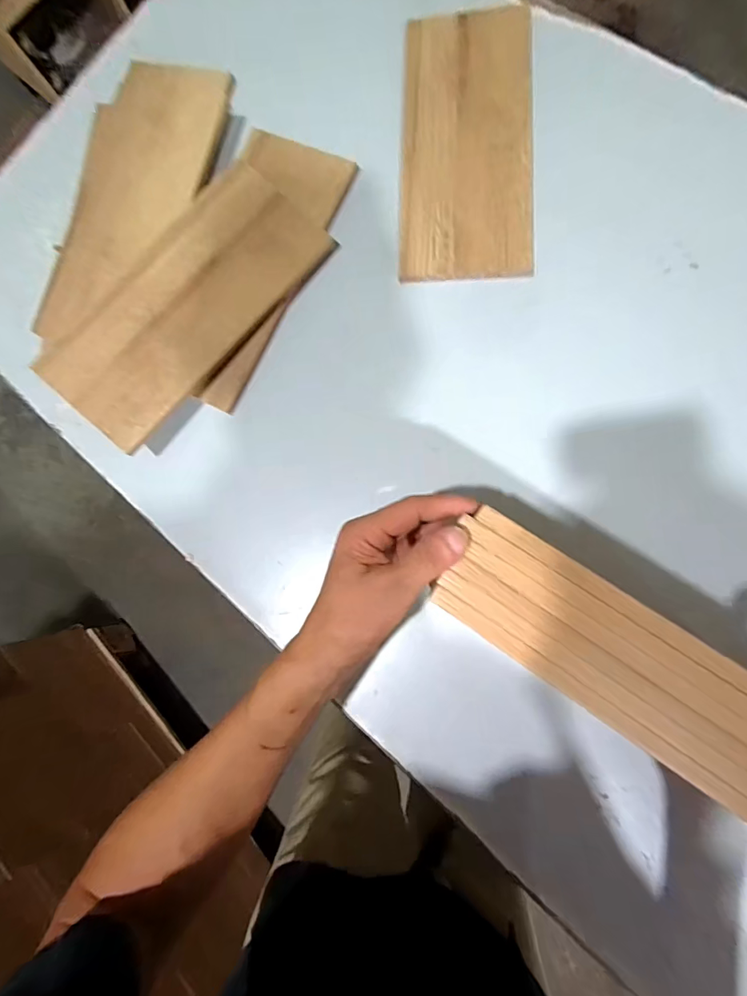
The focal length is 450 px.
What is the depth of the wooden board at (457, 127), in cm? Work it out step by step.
Edge pixels: (466, 12), (466, 280)
Physical size ≈ 27.5 cm
Size in pixels = 280 - 12 = 268 px
Depth = focal length * physical size / size in pixels = 450 * 27.5 / 268 = 46.2 cm
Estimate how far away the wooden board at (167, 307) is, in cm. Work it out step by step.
Edge pixels: (292, 204), (82, 415)
Physical size ≈ 30.3 cm
Size in pixels = sqrt((292 - 82)^2 + (415 - 204)^2) = 298 px
Depth = focal length * physical size / size in pixels = 450 * 30.3 / 298 = 45.8 cm
